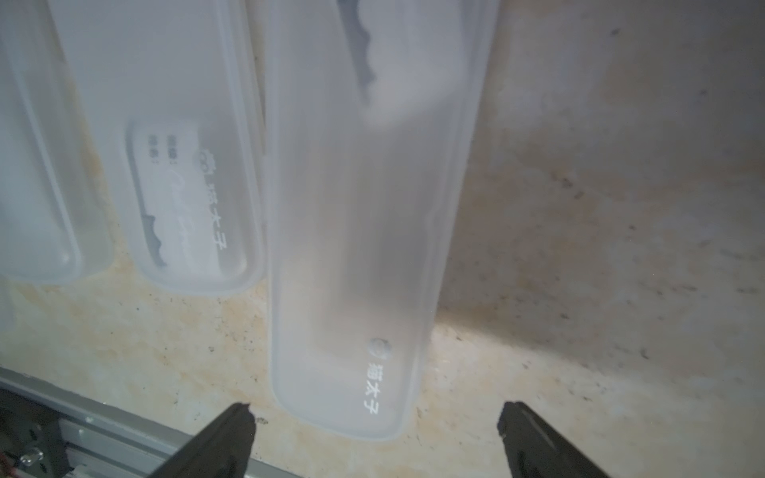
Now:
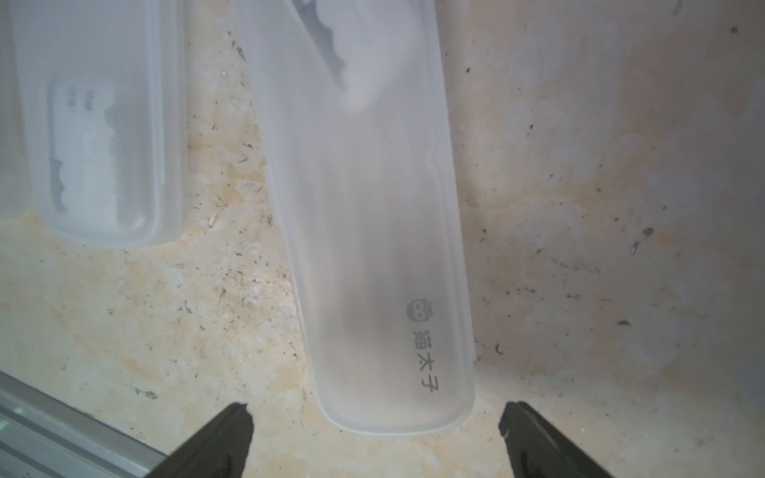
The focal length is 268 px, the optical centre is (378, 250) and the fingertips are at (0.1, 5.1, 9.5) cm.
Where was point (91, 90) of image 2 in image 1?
[173, 135]
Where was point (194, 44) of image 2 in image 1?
[262, 58]
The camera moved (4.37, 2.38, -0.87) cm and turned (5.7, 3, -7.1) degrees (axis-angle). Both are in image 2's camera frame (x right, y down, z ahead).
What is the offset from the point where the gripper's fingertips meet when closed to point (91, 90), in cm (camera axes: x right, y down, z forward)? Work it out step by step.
Match in image 1: (173, 135)
Lens distortion: small
Corrected for the turn = (173, 135) rotated by (-5.7, -3, 7.1) degrees = (174, 137)
Parallax in x = 174 - 91 = 83 px
Pixels from centre = 174 - 378 = -204 px
Depth = (focal length × move right - pixels from centre × move ahead) / parallax = (268 × 4.37 - (-204) × (-0.87)) / 83 = (1171.16 - 177.48) / 83 = 993.68 / 83 = 12.0 cm
Right of the camera ≈ -12.8 cm
Down from the camera ≈ -6.7 cm
From the fingertips = (right, down, depth) - fingertips = (-12.8, -6.7, 12.0) - (0.1, 5.1, 9.5) = (-12.9, -11.8, 2.5) cm
If I closed now, would that point be between the fingertips? no
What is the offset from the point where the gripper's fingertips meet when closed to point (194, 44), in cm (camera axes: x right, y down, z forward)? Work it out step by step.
Match in image 1: (262, 58)
Lens distortion: small
Corrected for the turn = (262, 58) rotated by (-5.7, -3, 7.1) degrees = (275, 80)
Parallax in x = 275 - 194 = 81 px
Pixels from centre = 275 - 378 = -103 px
Depth = (focal length × move right - pixels from centre × move ahead) / parallax = (268 × 4.37 - (-103) × (-0.87)) / 81 = (1171.16 - 89.61) / 81 = 1081.55 / 81 = 13.4 cm
Right of the camera ≈ -9.2 cm
Down from the camera ≈ -9.7 cm
From the fingertips = (right, down, depth) - fingertips = (-9.2, -9.7, 13.4) - (0.1, 5.1, 9.5) = (-9.3, -14.8, 3.9) cm
If I closed now, would that point be between the fingertips? no
